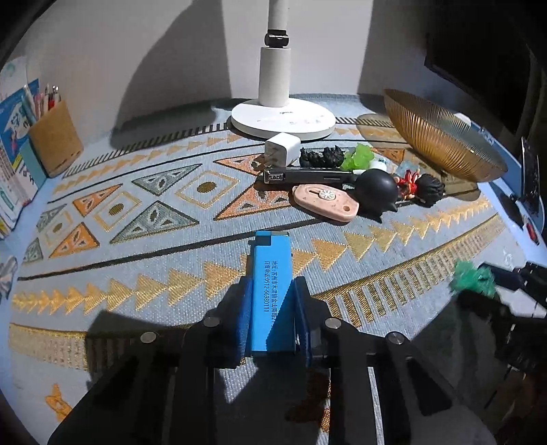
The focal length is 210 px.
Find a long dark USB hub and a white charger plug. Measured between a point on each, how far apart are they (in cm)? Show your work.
Long dark USB hub: at (308, 177), depth ~ 17.8 cm
White charger plug: at (282, 149), depth ~ 19.1 cm
Gap across the image ~ 3.8 cm
Depth gap = 19.1 - 17.8 = 1.3 cm
Total distance = sqrt(gap across the image**2 + depth gap**2) = sqrt(3.8**2 + 1.3**2) = 4.0 cm
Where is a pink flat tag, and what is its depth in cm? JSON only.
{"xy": [327, 202], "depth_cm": 16.2}
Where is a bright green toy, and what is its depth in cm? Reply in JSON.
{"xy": [359, 157], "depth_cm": 19.5}
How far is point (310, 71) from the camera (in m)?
0.312
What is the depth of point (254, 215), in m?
0.167
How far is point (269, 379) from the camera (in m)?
0.093
